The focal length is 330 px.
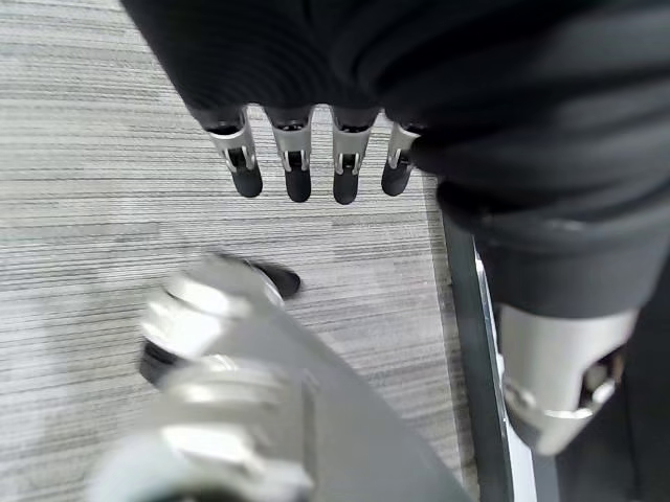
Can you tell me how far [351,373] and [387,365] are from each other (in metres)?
0.539

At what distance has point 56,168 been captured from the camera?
21.28 inches

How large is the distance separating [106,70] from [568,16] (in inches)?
29.92

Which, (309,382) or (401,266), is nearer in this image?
(309,382)

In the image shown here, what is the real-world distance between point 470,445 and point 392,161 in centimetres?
79.5

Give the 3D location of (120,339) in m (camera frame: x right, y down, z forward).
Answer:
(-0.374, 0.117, 0.550)

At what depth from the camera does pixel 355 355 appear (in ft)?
2.233

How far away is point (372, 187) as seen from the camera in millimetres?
725

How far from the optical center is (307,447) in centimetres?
12.6

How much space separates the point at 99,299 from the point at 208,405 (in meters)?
0.543

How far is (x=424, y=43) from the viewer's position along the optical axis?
47mm

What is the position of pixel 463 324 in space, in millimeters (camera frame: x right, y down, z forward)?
(260, 121, 719)

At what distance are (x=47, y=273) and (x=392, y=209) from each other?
63.9 cm

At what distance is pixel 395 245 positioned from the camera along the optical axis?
73.2 cm

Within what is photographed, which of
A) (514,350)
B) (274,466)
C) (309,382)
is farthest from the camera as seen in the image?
(309,382)

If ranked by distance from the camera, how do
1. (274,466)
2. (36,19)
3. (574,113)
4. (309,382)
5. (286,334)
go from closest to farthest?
(574,113) → (274,466) → (309,382) → (286,334) → (36,19)

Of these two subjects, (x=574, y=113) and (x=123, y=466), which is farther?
(x=123, y=466)

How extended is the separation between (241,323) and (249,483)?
113 mm

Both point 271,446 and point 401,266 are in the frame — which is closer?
point 271,446

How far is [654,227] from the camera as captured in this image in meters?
0.042

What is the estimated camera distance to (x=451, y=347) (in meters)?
0.759

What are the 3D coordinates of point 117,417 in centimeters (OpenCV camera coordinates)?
(-36.6, 24.0, 52.9)

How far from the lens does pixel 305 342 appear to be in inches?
8.05
